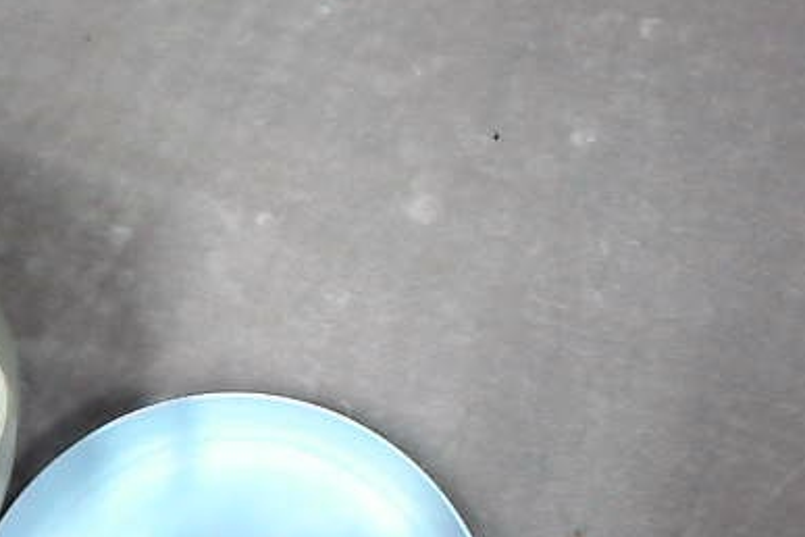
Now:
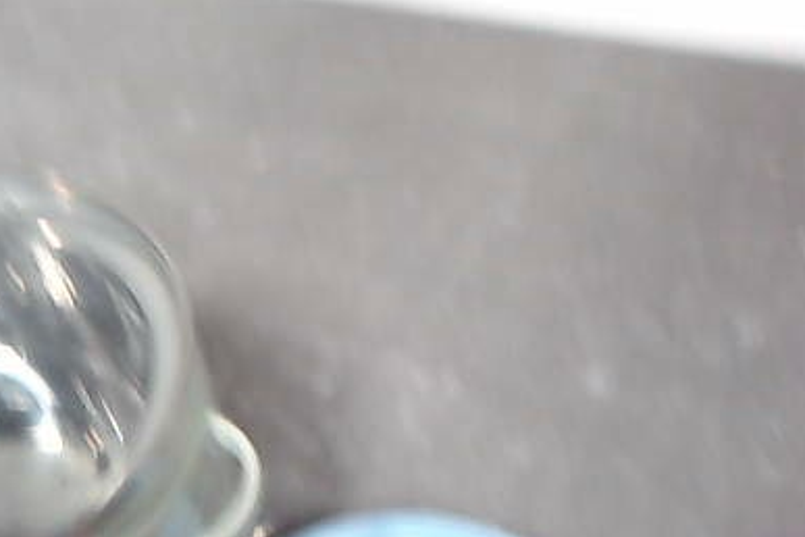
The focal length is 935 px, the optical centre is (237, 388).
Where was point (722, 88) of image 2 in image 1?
out of view
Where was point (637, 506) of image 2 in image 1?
[458, 350]
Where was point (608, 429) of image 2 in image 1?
[430, 263]
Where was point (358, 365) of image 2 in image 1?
[159, 204]
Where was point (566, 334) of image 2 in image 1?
[388, 150]
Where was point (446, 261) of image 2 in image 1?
[254, 65]
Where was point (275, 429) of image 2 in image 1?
[67, 291]
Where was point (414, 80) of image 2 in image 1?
out of view
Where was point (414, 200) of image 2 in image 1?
out of view
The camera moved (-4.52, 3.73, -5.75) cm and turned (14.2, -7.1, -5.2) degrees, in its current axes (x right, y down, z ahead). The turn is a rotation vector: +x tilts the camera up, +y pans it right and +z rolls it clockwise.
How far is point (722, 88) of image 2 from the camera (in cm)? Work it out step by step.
Same point in image 1: out of view, so can't triangulate
Depth ≈ 62.7 cm
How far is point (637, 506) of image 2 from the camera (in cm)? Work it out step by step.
Same point in image 1: (458, 350)
Lens distortion: small
Corrected for the turn = (458, 350) rotated by (-14.2, 7.1, 5.2) degrees = (584, 615)
Shift in y = 615 − 506 = 109 px
Pixels from centre = 615 − 388 = 227 px
Depth = (focal length × move down − pixels from centre × move ahead) / shift = (935 × 3.73 − 227 × (-5.75)) / 109 = (3487.55 − (-1305.25)) / 109 = 4792.8 / 109 = 44.0 cm
